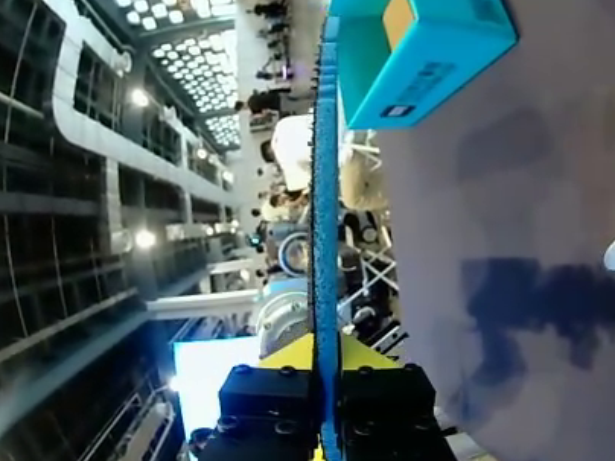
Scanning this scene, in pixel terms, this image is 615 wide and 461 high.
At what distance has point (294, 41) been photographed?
5.823 metres

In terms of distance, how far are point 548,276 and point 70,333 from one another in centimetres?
616.8

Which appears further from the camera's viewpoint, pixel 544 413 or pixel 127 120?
pixel 127 120

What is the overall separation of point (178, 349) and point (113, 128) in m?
5.882

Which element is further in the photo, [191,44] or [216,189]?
[216,189]

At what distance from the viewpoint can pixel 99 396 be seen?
4388mm

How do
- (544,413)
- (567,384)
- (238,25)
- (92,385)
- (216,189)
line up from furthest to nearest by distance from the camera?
(216,189), (238,25), (92,385), (544,413), (567,384)

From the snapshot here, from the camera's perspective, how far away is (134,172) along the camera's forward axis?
637.9cm

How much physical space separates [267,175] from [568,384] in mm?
7196

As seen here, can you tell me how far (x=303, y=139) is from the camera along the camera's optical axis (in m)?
2.166

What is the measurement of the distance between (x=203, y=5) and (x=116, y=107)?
9.375 ft

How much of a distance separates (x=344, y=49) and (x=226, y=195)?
298.00 inches

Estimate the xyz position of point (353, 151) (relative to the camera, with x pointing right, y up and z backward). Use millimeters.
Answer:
(306, 525, -2066)

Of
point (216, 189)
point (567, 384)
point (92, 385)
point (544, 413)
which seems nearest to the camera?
point (567, 384)

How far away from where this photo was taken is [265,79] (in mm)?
6546

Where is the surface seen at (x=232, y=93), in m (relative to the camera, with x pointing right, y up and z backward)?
(-1.913, 3.370, -7.295)

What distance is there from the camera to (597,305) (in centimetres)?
22.0

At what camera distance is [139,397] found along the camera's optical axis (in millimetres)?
5513

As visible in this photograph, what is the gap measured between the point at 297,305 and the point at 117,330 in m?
6.540

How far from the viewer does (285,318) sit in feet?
0.976

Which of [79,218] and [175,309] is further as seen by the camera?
[175,309]

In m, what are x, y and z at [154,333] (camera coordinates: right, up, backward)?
(-3.576, -2.418, -6.593)

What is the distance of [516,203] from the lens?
34.6cm
